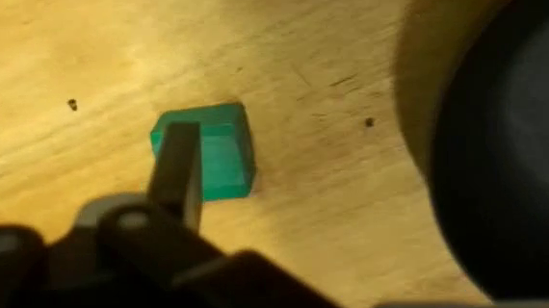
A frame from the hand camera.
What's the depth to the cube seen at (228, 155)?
It's 0.369 m away.

